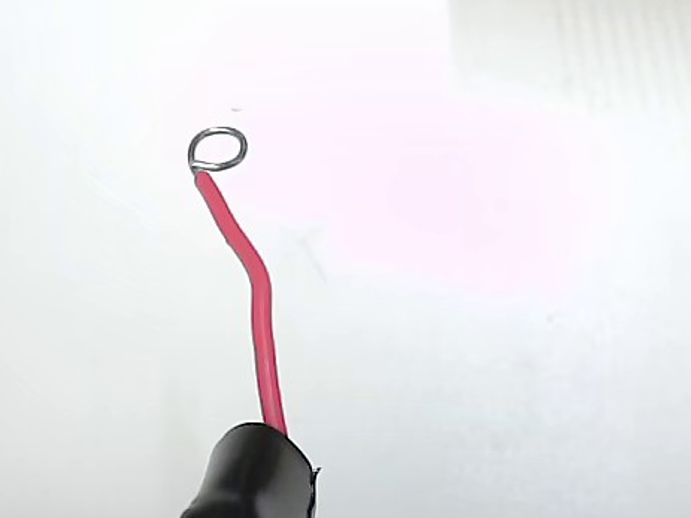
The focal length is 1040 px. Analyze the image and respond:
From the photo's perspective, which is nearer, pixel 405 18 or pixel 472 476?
pixel 472 476

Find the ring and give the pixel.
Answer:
(217, 148)

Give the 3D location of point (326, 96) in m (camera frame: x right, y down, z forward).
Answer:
(-0.005, -0.044, 0.277)

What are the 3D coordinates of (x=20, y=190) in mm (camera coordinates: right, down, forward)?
(-90, -19, 270)

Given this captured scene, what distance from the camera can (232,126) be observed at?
275 millimetres

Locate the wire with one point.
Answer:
(254,305)

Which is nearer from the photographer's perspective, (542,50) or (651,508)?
(651,508)

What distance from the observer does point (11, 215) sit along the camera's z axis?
0.267 meters

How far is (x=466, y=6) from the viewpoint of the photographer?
0.289 meters

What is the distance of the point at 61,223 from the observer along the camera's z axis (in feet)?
0.871

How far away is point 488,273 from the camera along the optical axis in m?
0.253

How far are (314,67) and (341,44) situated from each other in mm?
11

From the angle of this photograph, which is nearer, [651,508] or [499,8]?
[651,508]

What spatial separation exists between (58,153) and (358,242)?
88 millimetres

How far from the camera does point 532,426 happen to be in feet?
0.776

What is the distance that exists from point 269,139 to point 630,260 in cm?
10.0

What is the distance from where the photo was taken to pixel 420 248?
257 millimetres

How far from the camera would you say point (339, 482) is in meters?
0.233
